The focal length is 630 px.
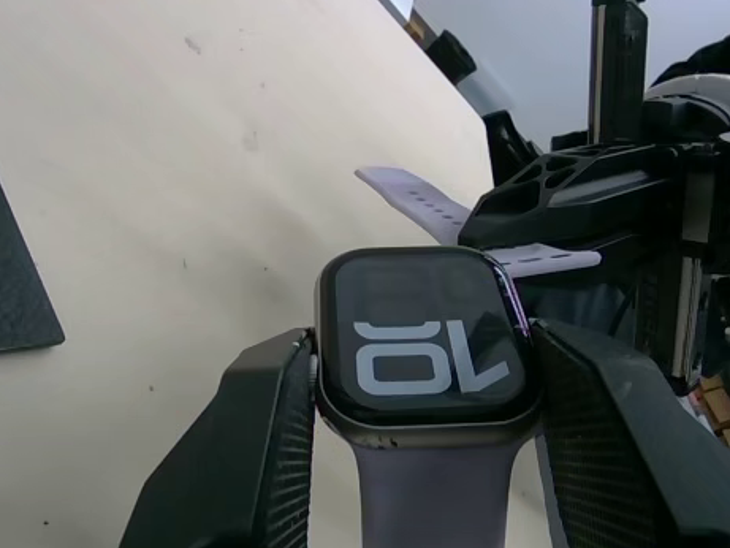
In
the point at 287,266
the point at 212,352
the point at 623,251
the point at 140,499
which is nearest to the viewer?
the point at 140,499

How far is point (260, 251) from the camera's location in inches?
9.60

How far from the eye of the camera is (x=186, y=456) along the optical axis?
0.219 feet

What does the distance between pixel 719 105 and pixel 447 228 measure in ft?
0.32

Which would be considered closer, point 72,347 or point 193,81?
point 72,347

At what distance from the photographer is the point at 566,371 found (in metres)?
0.08

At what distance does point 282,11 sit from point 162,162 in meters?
0.23

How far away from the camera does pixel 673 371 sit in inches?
7.01

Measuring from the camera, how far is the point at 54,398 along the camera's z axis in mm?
149

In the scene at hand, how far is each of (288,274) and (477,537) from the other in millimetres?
165

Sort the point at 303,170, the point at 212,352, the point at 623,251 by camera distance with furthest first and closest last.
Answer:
the point at 303,170, the point at 212,352, the point at 623,251

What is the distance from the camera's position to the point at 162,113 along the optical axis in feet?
0.81

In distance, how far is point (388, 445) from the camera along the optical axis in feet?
0.30

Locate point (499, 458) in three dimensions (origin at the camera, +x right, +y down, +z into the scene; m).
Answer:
(0.020, 0.028, 0.092)

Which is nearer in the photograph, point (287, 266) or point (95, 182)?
point (95, 182)

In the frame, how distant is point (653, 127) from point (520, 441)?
124 mm

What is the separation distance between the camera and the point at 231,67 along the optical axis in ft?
1.04

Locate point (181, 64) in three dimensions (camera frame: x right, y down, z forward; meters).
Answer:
(-0.083, -0.094, 0.281)

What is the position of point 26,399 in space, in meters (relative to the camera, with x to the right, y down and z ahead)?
(-0.079, 0.029, 0.144)

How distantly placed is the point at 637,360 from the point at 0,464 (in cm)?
12.8

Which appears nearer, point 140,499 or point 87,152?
point 140,499

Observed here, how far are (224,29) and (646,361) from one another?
1.033ft

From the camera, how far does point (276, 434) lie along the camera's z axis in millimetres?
69
